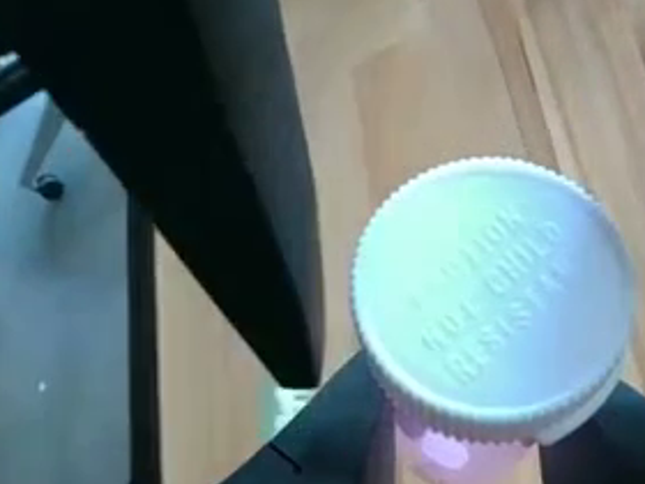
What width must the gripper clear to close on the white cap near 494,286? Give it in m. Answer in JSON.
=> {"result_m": 0.025}
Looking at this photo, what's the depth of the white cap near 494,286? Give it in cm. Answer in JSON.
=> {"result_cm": 6.8}
